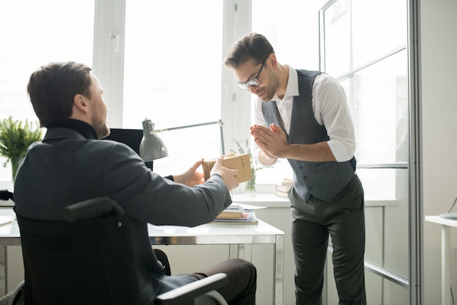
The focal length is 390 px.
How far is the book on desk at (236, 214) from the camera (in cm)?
178.8
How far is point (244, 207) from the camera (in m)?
1.916
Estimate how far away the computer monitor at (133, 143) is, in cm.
204.9
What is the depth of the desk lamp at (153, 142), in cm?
153.3
